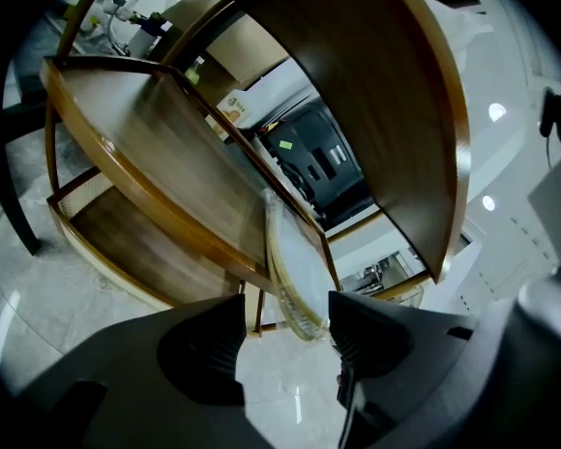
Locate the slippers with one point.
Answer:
(296, 274)

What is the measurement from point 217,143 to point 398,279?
3.578 feet

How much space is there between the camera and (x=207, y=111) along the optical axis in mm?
270

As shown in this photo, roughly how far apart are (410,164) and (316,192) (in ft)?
2.462

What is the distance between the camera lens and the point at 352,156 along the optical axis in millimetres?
717

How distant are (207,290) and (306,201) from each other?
701 millimetres

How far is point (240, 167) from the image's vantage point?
30.9 centimetres

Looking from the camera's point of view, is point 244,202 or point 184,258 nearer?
point 244,202

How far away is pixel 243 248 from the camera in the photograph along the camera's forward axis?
0.555 feet

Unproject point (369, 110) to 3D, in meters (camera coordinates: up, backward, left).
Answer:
(0.141, -0.135, -0.107)

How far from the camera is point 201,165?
7.60 inches

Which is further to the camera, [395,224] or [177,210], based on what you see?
[395,224]

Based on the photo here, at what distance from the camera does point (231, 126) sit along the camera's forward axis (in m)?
0.290

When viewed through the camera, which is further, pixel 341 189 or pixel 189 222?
pixel 341 189

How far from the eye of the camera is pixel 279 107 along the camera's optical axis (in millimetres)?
785

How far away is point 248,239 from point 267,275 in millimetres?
54

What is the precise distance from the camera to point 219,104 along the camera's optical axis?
1.244 feet

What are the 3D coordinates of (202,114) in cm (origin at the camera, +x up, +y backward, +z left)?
(25.9, -27.9, 18.6)
